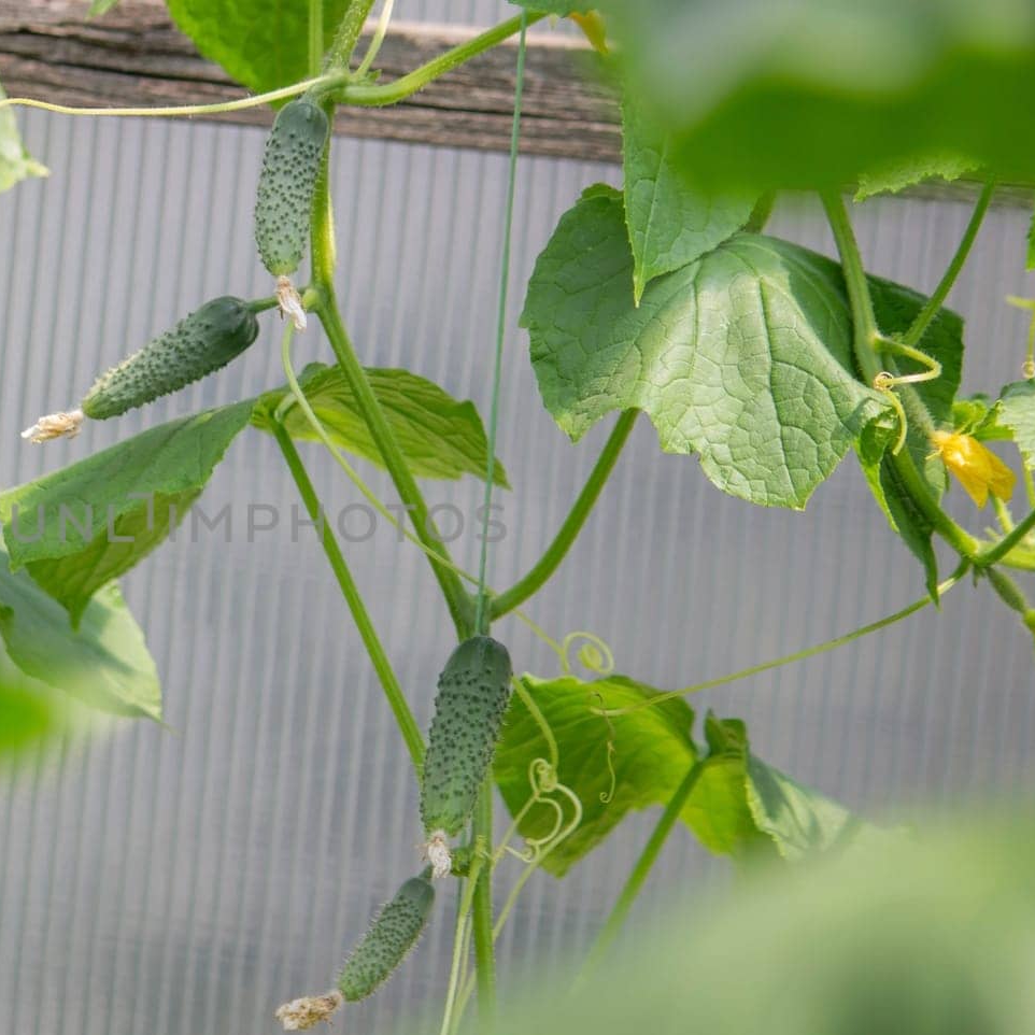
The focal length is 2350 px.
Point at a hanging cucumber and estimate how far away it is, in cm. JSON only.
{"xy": [462, 741], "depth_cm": 56.3}
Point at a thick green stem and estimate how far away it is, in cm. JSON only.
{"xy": [378, 415], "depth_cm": 62.0}
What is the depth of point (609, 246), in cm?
62.0
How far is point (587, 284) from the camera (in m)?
0.614
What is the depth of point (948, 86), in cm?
24.8
